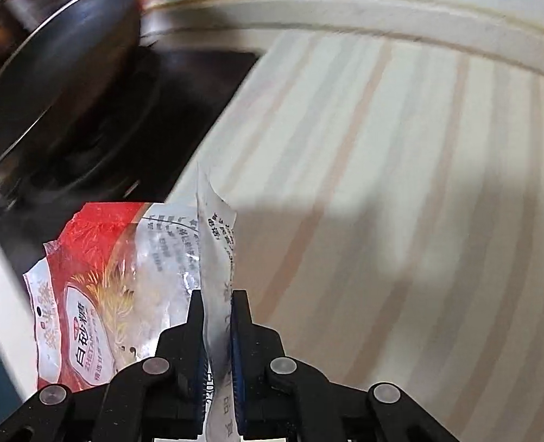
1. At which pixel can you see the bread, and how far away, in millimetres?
Not in view
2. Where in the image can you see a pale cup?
Not found
3. Point to the striped counter.
(438, 253)
